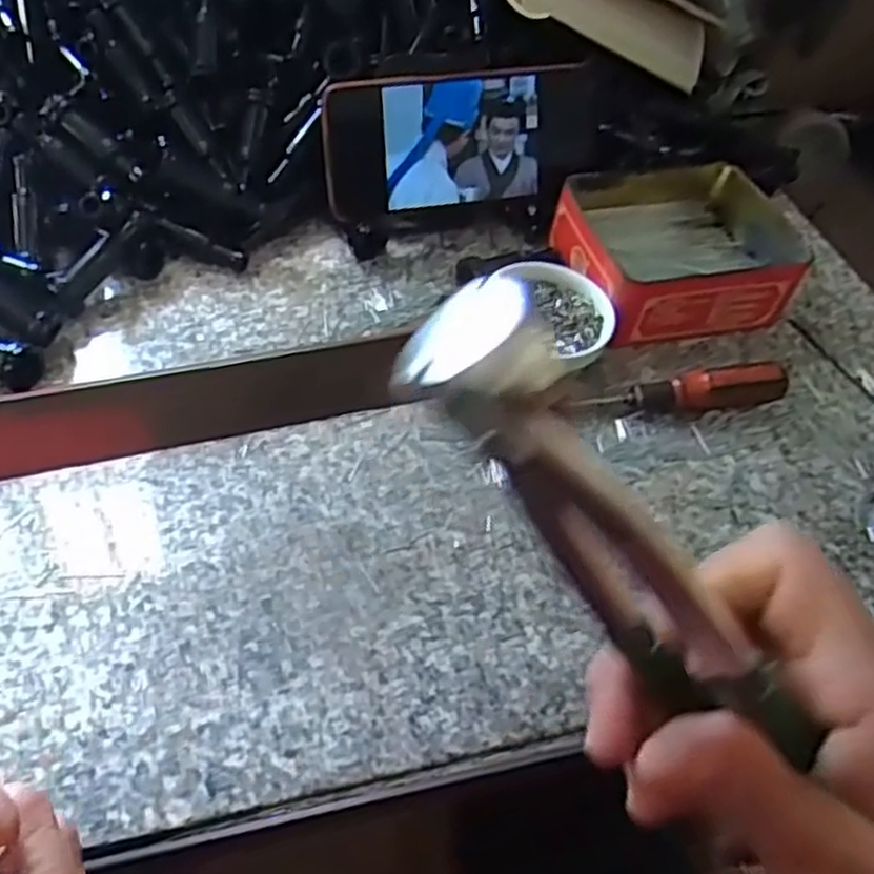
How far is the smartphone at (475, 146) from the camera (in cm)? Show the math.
Opposite edges: (323, 159), (595, 137)
Real size parallel to the image plane ≈ 16.3 cm
Size in pixels = √((595 − 323)² + (159 − 137)²) = 273 px
Focal length ≈ 840 px
Distance from the camera = focal length × real size / size in pixels = 840 × 16.3 / 273 = 50.2 cm
